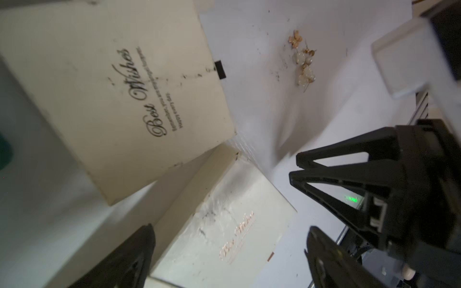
Move the jaws to point at the earrings near x=303, y=62: how far each way? Tell me briefly.

Slide 7.5 cm to the right and 8.3 cm up.

Give me the side offset to the cream box near x=224, y=224, measured from the fingertips. Tell me briefly.

0.4 cm to the left, more or less.

The earrings near x=303, y=62: still ahead of the fingertips after they advance 5.8 cm in the direction they face? Return a boolean.

true

Report the depth value at the cream box near x=224, y=224. Tell me briefly.

That's 11.4 cm.

